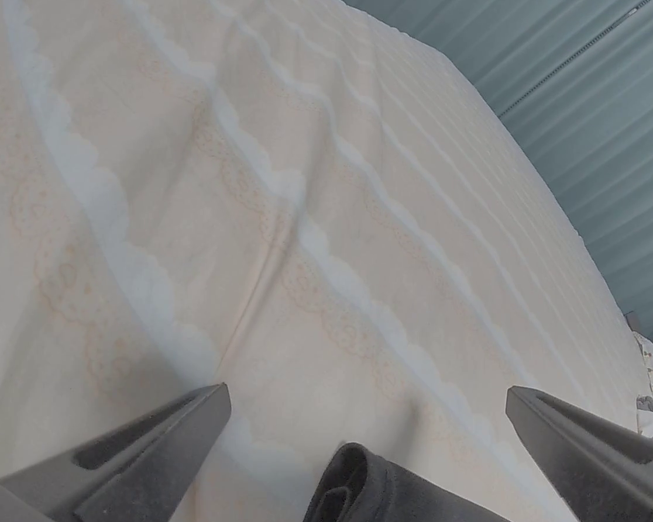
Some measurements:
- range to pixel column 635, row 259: 104 cm
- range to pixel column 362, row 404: 11 cm
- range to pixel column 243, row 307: 10 cm
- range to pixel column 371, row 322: 13 cm
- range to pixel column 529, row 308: 25 cm
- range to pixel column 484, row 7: 95 cm
